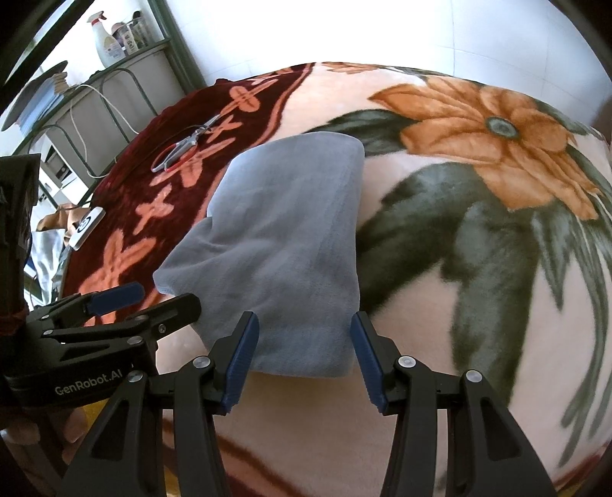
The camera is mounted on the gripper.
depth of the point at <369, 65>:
460 millimetres
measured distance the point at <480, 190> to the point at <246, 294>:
251 millimetres
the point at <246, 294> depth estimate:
145 millimetres
